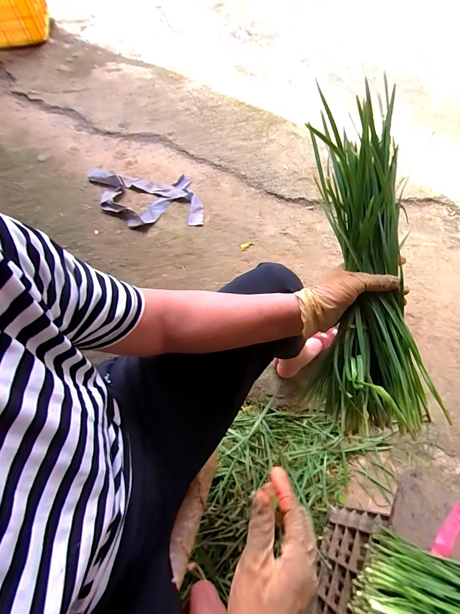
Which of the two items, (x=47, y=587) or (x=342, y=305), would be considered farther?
(x=342, y=305)

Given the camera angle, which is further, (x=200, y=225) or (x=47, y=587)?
(x=200, y=225)

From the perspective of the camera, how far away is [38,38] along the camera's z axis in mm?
1321

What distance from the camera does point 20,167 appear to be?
1042mm

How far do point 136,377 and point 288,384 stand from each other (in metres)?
0.48

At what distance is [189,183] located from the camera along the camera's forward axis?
1.04 metres

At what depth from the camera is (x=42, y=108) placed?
117.6 cm

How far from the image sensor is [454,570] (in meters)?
0.40

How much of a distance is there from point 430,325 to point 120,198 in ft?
3.43

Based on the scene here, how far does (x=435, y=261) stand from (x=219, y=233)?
70.9cm

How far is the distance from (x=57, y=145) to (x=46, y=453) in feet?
4.10

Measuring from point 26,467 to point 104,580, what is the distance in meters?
0.18

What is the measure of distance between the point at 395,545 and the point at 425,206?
107.6 cm

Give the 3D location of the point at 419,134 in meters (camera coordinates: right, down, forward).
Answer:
(0.884, -0.805, 1.382)

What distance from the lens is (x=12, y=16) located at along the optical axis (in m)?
1.24

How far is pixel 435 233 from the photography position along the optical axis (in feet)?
3.33

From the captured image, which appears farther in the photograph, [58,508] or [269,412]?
[269,412]

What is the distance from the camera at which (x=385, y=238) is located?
348mm

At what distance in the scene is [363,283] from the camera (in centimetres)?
34.6

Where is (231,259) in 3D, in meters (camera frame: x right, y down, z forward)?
(0.003, -0.149, 0.923)

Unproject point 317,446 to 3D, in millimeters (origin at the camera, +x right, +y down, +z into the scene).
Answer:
(217, 347, 736)

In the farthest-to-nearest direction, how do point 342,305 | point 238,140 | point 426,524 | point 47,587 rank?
point 238,140
point 426,524
point 342,305
point 47,587

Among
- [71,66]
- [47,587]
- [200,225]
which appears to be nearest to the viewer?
[47,587]
